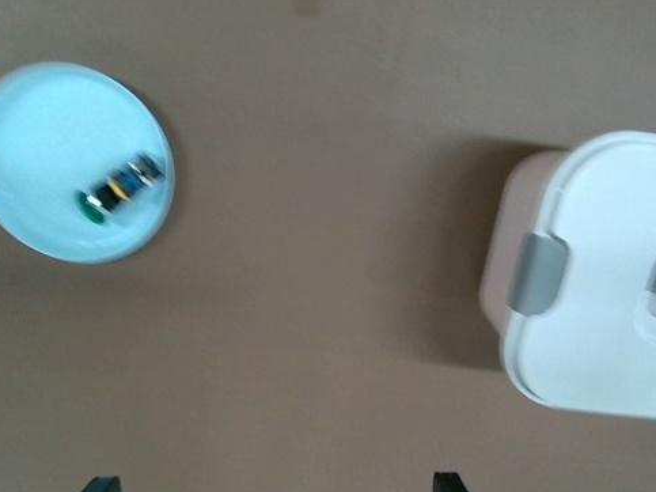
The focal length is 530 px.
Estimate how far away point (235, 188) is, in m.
0.534
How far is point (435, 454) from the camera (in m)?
0.648
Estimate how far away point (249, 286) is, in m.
0.567
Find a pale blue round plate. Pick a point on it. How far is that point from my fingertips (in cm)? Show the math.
Where the fingertips would meet: pixel (281, 483), depth: about 16.4 cm
Pale blue round plate: pixel (55, 125), depth: about 50.2 cm
Forward = object depth - fingertip depth = 50.2 - 16.4 = 33.8 cm
Right of the fingertips: about -23.8 cm
Down from the fingertips: about -21.5 cm
Distance = sqrt(forward^2 + right^2 + down^2) = sqrt(33.8^2 + (-23.8)^2 + (-21.5)^2) = 46.6 cm
